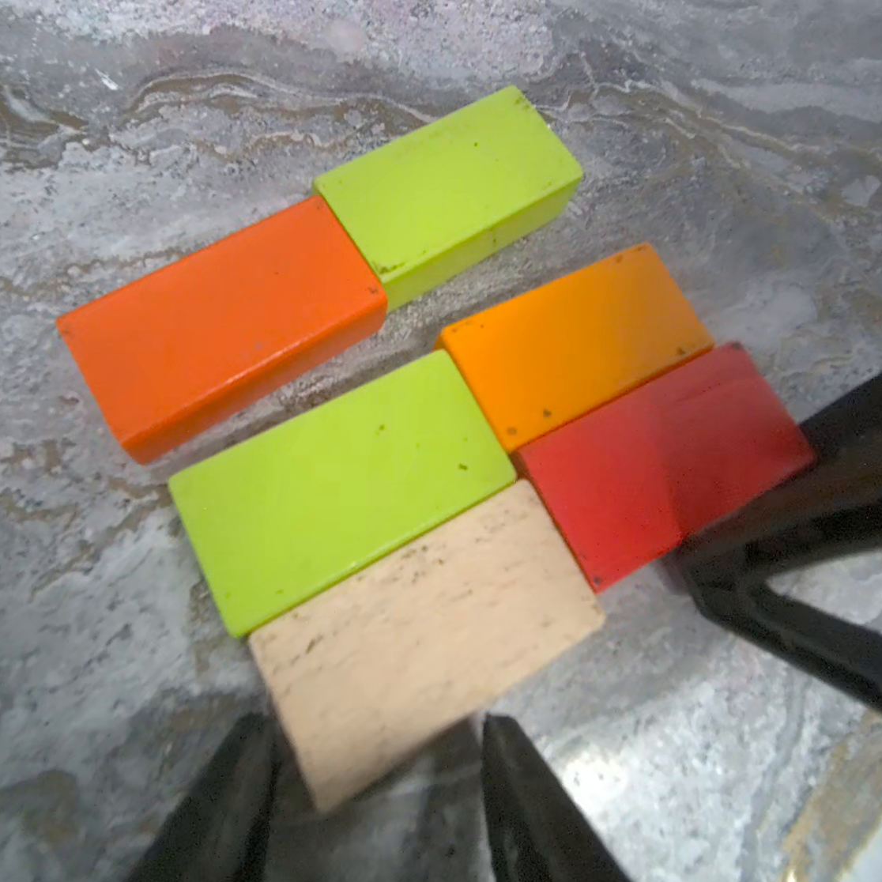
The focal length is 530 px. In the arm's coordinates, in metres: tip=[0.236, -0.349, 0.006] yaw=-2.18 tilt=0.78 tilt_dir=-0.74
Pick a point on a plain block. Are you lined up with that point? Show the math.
Plain block: at (420, 626)
Going straight down, the gripper lands at: (380, 747)
Error right in the image ≈ 0.005 m
Error up in the image ≈ 0.019 m
Image right, in the arm's axes = (cos(yaw), sin(yaw)) = (cos(-2.18), sin(-2.18)) = (-0.572, -0.820)
Image up, in the arm's axes = (-sin(yaw), cos(yaw)) = (0.820, -0.572)
Move = error right × image right + error up × image up = 0.005 × (-0.572, -0.820) + 0.019 × (0.820, -0.572) = (0.013, -0.015) m
Goal = tip + move = (0.236, -0.349) + (0.013, -0.015) = (0.249, -0.364) m
Length of the move = √(0.013² + (-0.015)²) = 0.01985 m
Lined up (within 0.02 m)? 0.01985 < 0.02, so yes
